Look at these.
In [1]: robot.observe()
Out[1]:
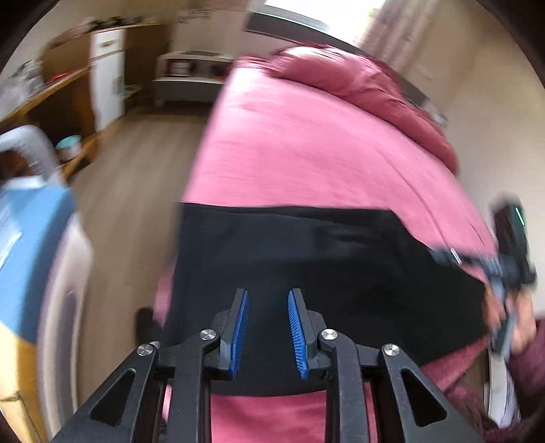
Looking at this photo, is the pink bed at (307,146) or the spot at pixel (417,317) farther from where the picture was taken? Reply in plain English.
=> I think the pink bed at (307,146).
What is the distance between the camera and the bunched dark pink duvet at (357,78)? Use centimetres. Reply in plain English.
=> About 82.8 cm from the camera.
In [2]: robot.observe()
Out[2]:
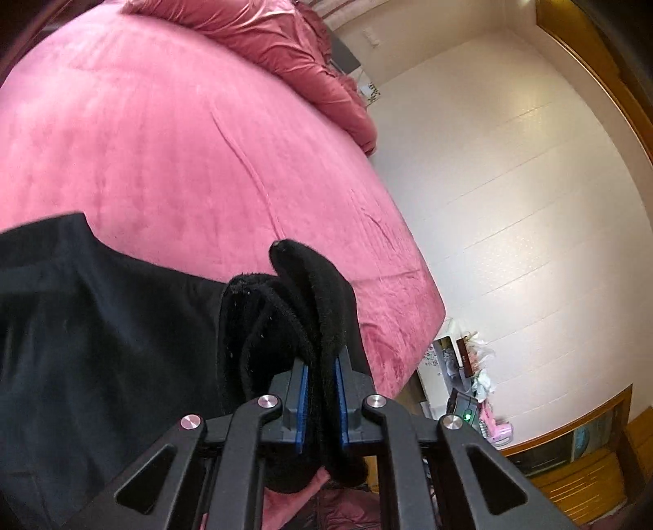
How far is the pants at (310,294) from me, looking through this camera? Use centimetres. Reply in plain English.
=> Maybe 11.9 cm.
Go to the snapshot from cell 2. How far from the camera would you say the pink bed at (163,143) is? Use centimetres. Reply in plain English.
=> I'd say 23.9 cm.
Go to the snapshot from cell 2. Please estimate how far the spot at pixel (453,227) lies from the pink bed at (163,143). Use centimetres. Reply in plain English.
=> Straight line: 195.4 cm.
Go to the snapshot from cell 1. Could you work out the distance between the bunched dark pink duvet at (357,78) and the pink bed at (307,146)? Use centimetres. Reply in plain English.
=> Just about 88.1 cm.
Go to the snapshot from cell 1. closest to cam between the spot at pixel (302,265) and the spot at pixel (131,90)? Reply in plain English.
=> Closer: the spot at pixel (302,265)
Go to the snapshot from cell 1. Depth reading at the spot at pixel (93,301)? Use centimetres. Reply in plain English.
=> Somewhere near 50.5 cm.
